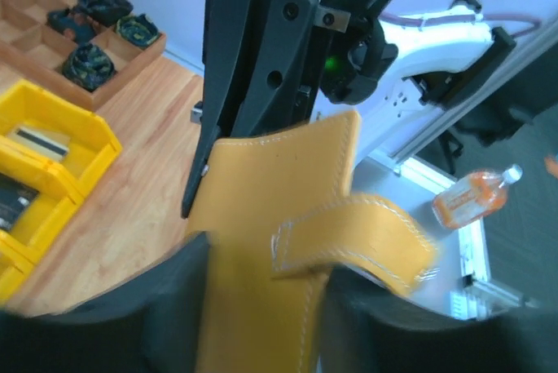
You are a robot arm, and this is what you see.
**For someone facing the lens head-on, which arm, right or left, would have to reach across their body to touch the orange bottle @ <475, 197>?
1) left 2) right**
2

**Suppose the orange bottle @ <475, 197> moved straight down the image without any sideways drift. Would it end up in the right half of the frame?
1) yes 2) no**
1

